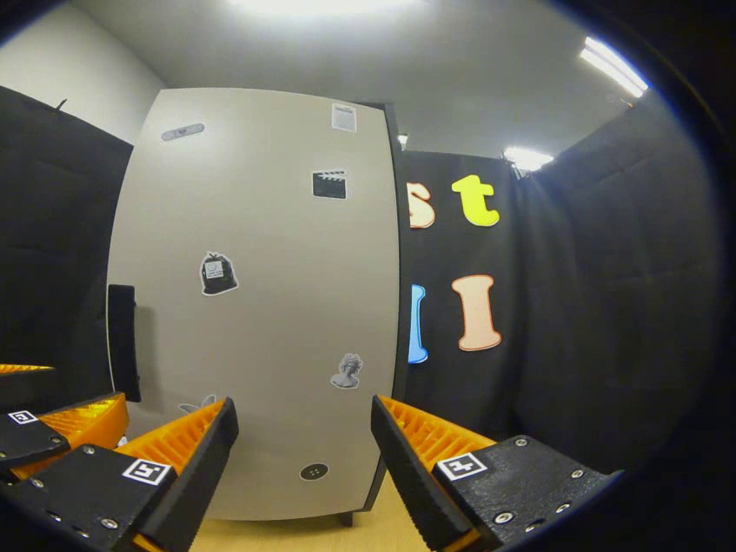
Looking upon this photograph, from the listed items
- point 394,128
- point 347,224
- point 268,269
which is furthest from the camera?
point 394,128

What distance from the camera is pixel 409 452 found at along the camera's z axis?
0.091m

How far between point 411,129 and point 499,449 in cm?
282.7

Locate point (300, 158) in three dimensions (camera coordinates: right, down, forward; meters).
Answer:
(-0.077, -0.167, 0.312)

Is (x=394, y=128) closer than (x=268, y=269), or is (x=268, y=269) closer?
(x=268, y=269)

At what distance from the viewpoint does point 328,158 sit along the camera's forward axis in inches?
13.11

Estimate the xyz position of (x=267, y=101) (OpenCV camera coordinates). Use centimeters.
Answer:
(-12.4, -28.4, 30.3)

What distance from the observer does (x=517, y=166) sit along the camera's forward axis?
3.837ft

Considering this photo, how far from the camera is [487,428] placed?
0.807 metres

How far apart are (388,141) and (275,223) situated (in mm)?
249

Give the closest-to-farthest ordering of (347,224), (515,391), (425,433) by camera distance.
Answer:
(425,433), (347,224), (515,391)

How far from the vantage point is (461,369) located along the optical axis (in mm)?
886

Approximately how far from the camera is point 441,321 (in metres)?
0.943

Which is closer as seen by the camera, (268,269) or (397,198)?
(268,269)

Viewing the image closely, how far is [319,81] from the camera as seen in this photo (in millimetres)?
1635

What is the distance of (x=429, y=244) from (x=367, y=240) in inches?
29.18

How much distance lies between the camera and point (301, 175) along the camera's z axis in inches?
12.22

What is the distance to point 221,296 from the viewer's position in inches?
9.78

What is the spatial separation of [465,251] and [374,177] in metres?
0.758

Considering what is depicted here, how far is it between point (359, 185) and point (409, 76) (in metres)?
2.106

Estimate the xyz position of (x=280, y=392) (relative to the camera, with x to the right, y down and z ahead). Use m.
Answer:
(-0.088, 0.143, 0.264)

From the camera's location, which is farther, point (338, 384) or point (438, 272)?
point (438, 272)

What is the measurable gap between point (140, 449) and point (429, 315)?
0.943 meters
